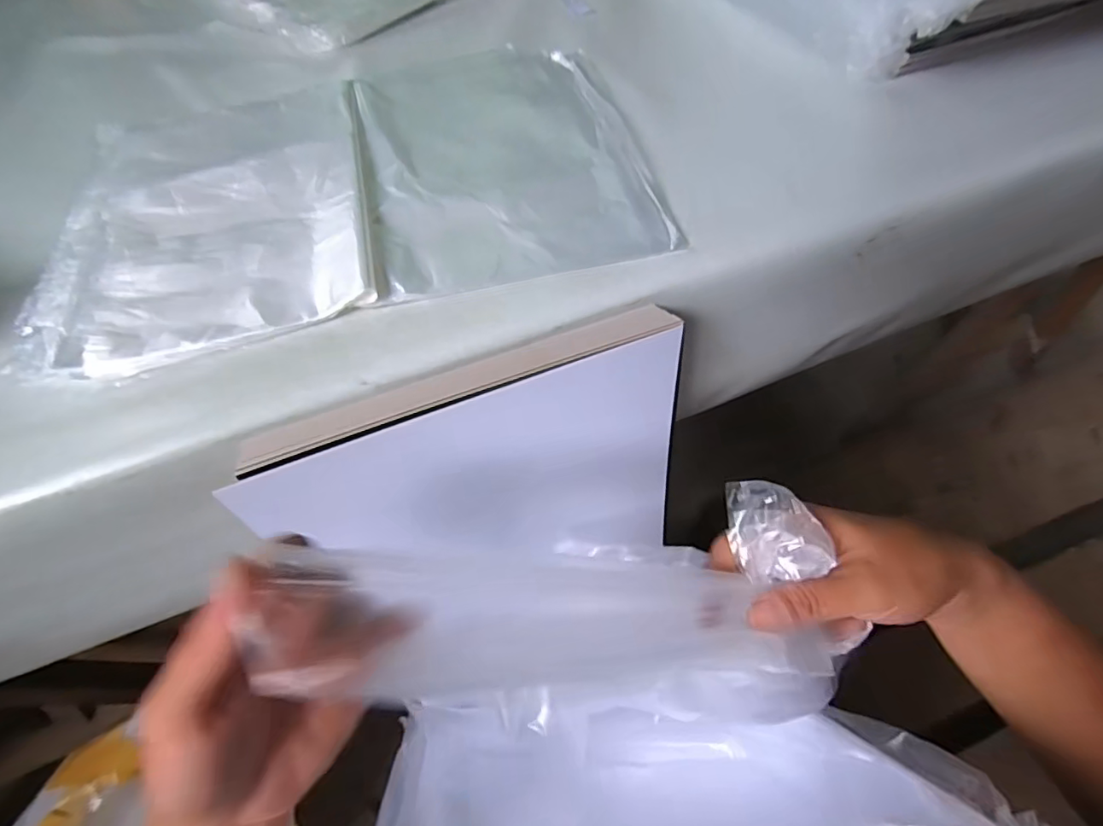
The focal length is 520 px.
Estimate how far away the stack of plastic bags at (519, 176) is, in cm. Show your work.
Edges: (371, 249), (664, 194)
True span: about 24.5 cm
Span in pixels = sqrt((664 - 371)^2 + (249 - 194)^2) = 298 px
Depth = focal length * true span / span in pixels = 520 * 24.5 / 298 = 42.8 cm
